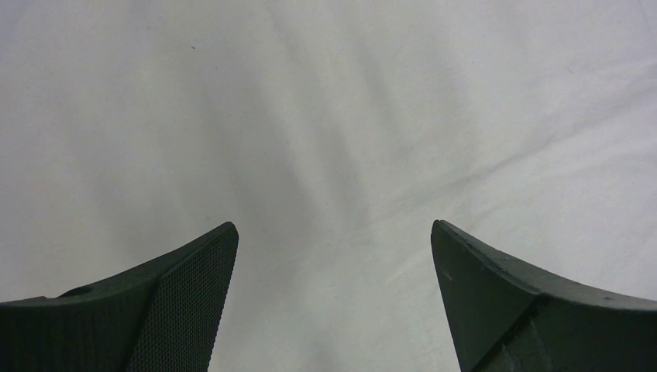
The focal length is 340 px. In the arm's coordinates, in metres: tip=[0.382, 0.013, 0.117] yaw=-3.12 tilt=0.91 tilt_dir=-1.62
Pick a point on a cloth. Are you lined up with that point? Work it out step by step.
Cloth: pixel (327, 122)
Going straight down, the gripper lands at: (322, 217)
Error right in the picture ≈ 0.004 m
Error up in the picture ≈ 0.070 m
Picture right, in the arm's axes = (cos(yaw), sin(yaw)) = (cos(-3.12), sin(-3.12)) = (-1.000, -0.022)
Picture up, in the arm's axes = (-sin(yaw), cos(yaw)) = (0.022, -1.000)
Move = error right × picture right + error up × picture up = 0.004 × (-1.000, -0.022) + 0.070 × (0.022, -1.000) = (-0.002, -0.070) m
Target = tip + move = (0.382, 0.013) + (-0.002, -0.070) = (0.380, -0.057) m
Distance to move = √((-0.002)² + (-0.070)²) = 0.070 m
Lined up (within 0.02 m)? 0.070 ≥ 0.02, so no
